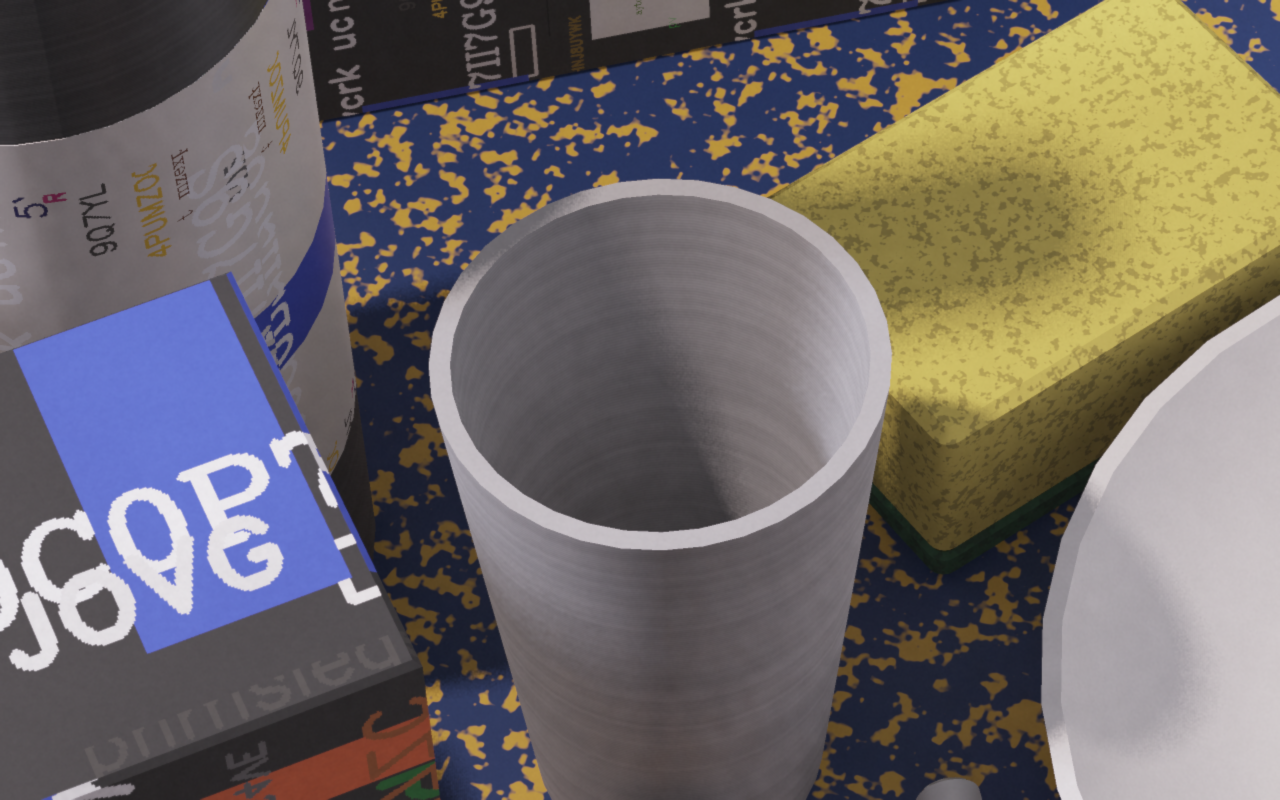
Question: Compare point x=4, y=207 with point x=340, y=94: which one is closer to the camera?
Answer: point x=4, y=207

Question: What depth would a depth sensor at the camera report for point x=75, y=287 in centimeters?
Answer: 64.6

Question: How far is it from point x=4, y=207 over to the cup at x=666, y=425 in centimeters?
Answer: 12.5

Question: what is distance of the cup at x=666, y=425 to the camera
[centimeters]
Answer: 71.0

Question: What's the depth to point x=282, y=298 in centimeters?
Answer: 67.7

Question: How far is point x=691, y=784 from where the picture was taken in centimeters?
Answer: 69.9

